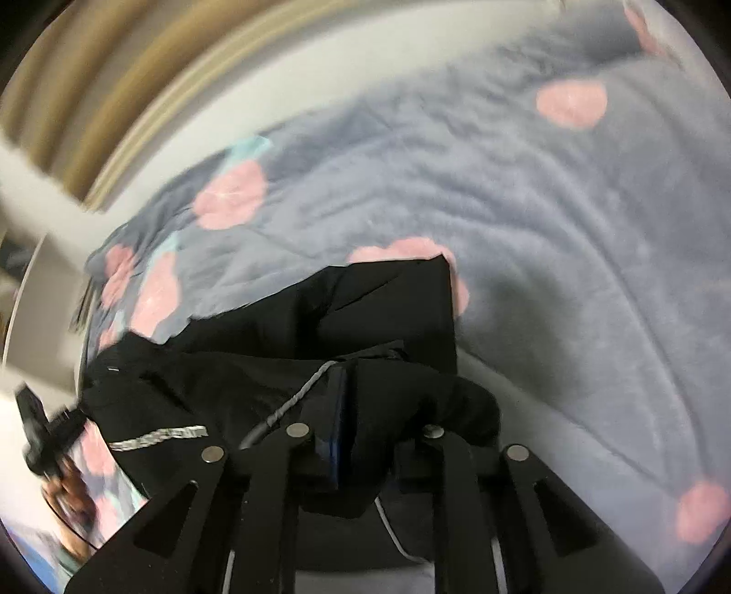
### The spot at pixel (413, 151) vs the jacket at pixel (365, 311): is the first one nearer the camera?
(A) Yes
(B) No
(B) No

### What distance is the blanket at pixel (570, 228) from the camera at?
(A) 25.3 centimeters
(B) 14.1 centimeters
(A) 25.3 centimeters

### Looking at this photo, what's the depth of the spot at pixel (532, 134)?
(A) 29.9 centimeters
(B) 15.3 centimeters
(A) 29.9 centimeters

### What's the distance to the spot at pixel (459, 241) from the camera position?
(A) 20.7 centimeters
(B) 30.9 centimeters
(B) 30.9 centimeters

